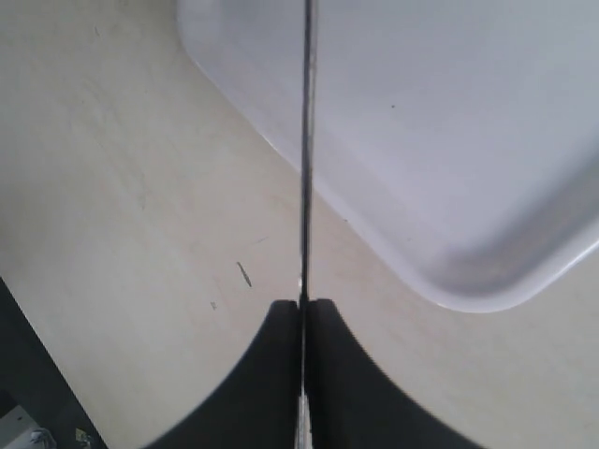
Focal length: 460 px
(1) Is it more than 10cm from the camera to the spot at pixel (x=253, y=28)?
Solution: Yep.
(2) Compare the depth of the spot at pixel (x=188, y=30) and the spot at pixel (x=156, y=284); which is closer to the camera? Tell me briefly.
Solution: Should be the spot at pixel (x=188, y=30).
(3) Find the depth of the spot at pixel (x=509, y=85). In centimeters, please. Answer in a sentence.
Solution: It's roughly 15.2cm from the lens.
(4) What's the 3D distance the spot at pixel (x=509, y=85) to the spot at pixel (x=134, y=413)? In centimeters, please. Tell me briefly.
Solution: 31.4cm or so.
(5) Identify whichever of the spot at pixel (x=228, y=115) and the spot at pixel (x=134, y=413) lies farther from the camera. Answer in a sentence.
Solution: The spot at pixel (x=134, y=413) is deeper.
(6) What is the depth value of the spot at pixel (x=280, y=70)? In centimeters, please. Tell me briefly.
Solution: Maybe 20.2cm.
